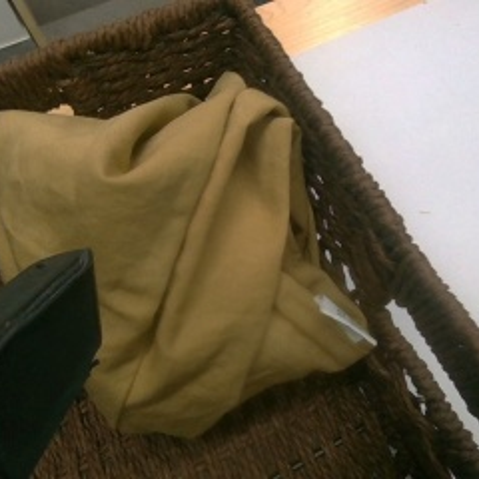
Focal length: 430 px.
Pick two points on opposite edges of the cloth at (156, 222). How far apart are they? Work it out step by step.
True span ≈ 12.3 cm
Edges: (119, 116), (223, 414)
Span in the image = √((223 - 119)² + (414 - 116)²) = 316 px
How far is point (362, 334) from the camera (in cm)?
16.5
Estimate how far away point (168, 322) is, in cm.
15.7
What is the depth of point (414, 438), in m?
0.18
